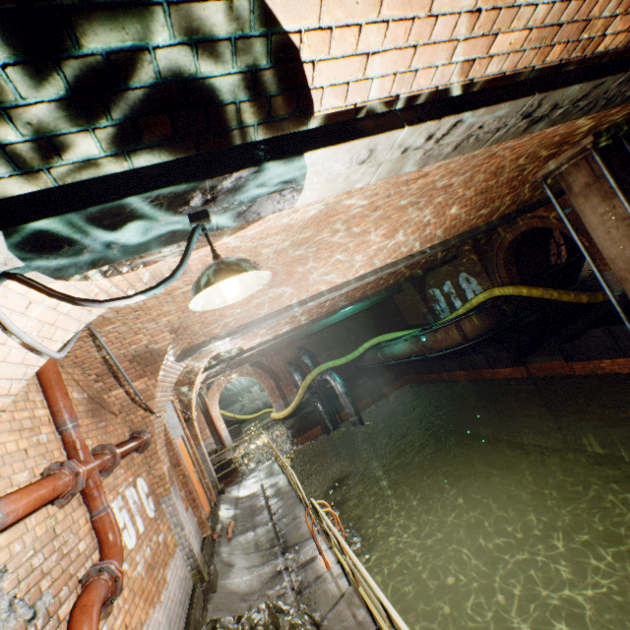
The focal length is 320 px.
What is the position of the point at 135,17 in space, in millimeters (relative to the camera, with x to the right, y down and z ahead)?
(-602, -998, 1056)

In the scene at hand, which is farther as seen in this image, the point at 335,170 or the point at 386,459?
the point at 386,459

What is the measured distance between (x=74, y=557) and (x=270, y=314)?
4520 millimetres

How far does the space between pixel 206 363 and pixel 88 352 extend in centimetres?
614

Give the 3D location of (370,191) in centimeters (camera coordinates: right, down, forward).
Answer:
(62, -138, 352)

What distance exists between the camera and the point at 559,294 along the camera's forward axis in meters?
11.9

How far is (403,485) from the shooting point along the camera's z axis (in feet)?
54.9

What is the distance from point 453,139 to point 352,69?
1.19 meters

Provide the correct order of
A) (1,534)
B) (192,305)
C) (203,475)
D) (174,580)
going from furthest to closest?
(203,475) → (174,580) → (1,534) → (192,305)

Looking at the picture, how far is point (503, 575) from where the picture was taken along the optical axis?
969cm

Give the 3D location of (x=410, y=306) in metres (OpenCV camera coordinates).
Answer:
(6.42, -0.56, 21.08)

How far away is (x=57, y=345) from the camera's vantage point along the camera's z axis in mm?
2213

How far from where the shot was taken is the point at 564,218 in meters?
7.25

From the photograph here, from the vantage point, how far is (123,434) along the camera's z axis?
16.8 feet

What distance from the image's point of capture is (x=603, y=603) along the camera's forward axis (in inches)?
300

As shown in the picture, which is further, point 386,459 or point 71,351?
point 386,459

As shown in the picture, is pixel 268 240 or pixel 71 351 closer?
pixel 268 240

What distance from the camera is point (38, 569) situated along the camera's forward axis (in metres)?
2.42

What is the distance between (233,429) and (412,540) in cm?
1991

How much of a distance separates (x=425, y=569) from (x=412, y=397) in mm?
10521

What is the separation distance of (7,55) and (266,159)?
0.98 meters

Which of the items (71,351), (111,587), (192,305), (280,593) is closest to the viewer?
(192,305)

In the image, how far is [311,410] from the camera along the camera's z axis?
64.3 ft
